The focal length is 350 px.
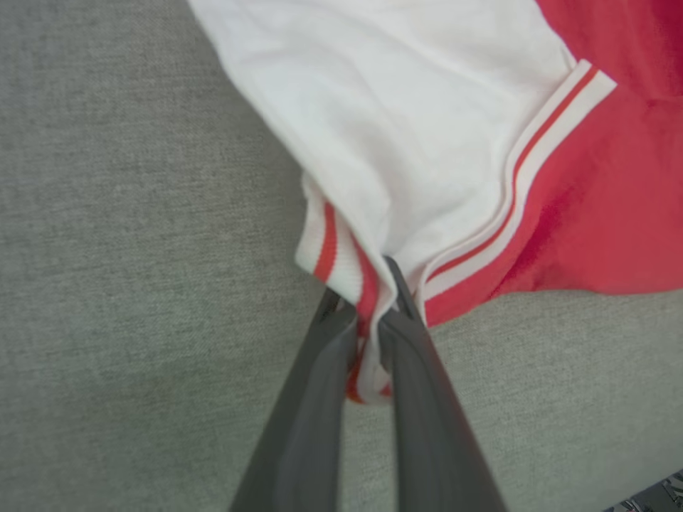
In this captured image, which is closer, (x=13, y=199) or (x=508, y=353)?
(x=13, y=199)

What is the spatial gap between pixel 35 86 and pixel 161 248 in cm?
6.2

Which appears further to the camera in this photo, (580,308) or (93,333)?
(580,308)

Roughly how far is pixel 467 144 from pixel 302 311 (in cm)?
8.2

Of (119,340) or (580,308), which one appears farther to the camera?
(580,308)

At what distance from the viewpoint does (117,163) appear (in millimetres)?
109

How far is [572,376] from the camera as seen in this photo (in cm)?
15.0

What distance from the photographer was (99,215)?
10.9 cm

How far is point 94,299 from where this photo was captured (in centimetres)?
11.0

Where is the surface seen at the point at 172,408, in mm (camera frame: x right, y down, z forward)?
(-56, 51, 117)

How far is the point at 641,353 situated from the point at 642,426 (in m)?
0.040

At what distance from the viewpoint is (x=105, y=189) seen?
0.108 meters

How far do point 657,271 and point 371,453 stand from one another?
150 millimetres

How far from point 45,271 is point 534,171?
169mm

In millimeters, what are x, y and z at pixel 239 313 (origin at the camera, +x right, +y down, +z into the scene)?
(-34, 19, 119)

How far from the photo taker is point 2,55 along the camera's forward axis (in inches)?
3.99

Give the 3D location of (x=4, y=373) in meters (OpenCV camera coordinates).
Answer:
(-0.105, 0.037, 0.107)

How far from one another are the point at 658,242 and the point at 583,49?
0.091 meters

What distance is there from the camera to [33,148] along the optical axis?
0.104 m

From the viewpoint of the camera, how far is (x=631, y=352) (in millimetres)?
156

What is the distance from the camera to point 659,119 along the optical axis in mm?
143
